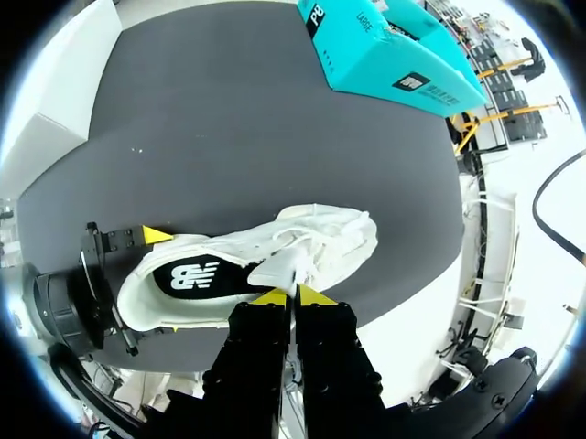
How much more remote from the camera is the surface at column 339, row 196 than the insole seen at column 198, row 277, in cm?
Approximately 8.8 cm

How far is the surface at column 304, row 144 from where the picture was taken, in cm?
Approximately 25.2 cm

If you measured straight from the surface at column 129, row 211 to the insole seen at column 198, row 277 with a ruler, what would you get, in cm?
Approximately 13.4 cm

